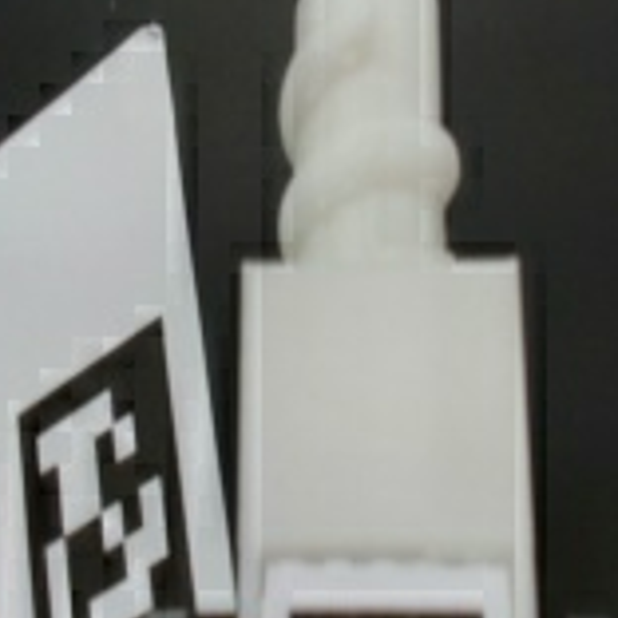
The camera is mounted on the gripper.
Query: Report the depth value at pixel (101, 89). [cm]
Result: About 18.8cm
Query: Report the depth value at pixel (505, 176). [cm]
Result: About 14.6cm
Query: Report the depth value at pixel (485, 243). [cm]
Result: About 14.6cm
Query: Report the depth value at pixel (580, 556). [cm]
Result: About 13.1cm
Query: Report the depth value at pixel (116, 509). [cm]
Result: About 16.9cm
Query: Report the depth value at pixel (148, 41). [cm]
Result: About 18.5cm
